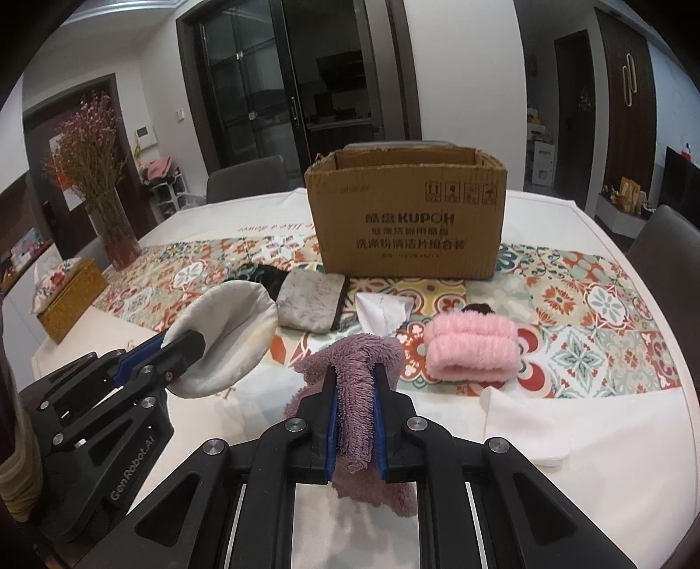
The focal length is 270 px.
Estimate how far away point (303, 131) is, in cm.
144.7
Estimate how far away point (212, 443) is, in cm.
6.6
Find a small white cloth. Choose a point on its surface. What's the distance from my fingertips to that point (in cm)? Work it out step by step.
Where the fingertips would meet: pixel (356, 376), depth ≈ 12.9 cm
Small white cloth: pixel (380, 313), depth ≈ 27.8 cm
Forward = object depth - fingertip depth = 27.8 - 12.9 = 14.9 cm
Right of the fingertips ≈ 2.6 cm
Down from the fingertips ≈ -2.5 cm
Distance = √(forward² + right² + down²) = √(14.9² + 2.6² + (-2.5)²) = 15.3 cm
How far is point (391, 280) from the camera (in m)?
0.36
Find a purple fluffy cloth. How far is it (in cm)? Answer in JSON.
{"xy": [358, 421], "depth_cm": 10.1}
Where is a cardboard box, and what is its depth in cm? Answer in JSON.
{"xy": [392, 212], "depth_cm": 29.2}
